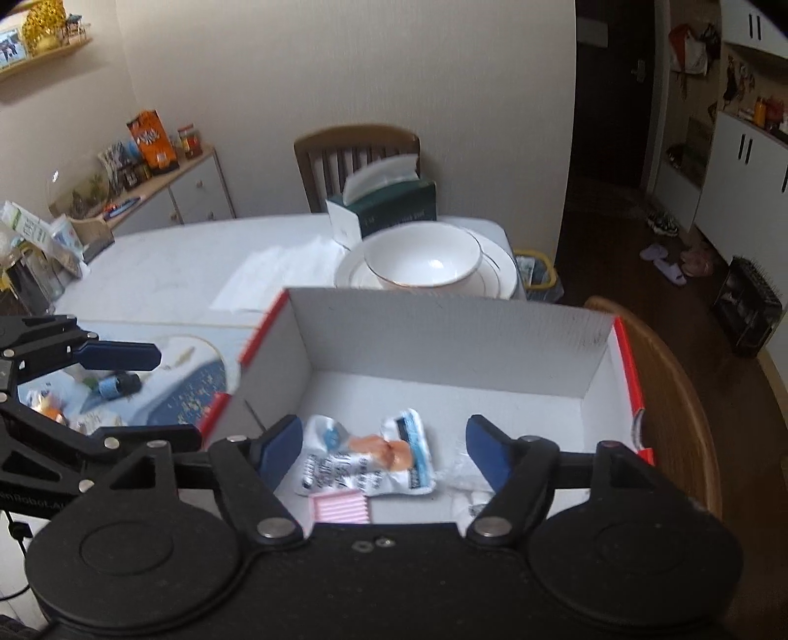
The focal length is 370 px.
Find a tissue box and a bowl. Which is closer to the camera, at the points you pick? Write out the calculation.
Tissue box: at (409, 201), depth ≈ 51.3 cm
Bowl: at (414, 254), depth ≈ 39.5 cm
Comparison: 39.5 < 51.3
Closer to the camera: bowl
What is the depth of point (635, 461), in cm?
7.4
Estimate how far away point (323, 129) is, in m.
1.11
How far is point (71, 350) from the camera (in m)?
0.15
